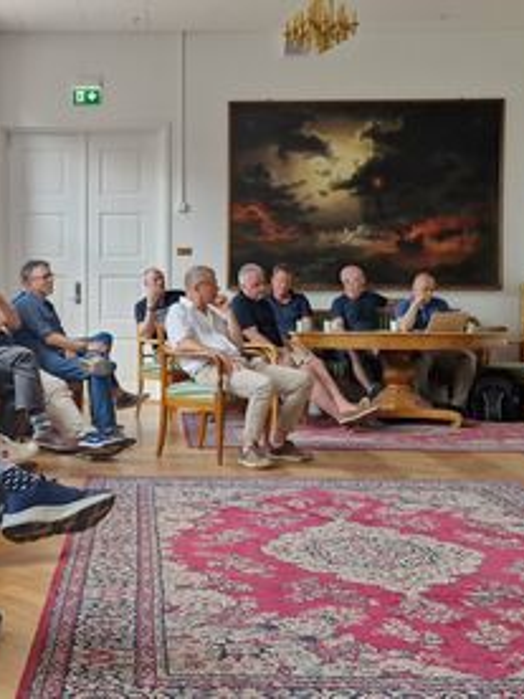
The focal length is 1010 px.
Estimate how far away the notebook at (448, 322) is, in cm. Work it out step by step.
Endpoints: (427, 323), (471, 323)
Physical size ≈ 32.1 cm
Size in the image = 471 - 427 = 44 px
Depth = focal length * physical size / size in the image = 1010 * 32.1 / 44 = 736.8 cm
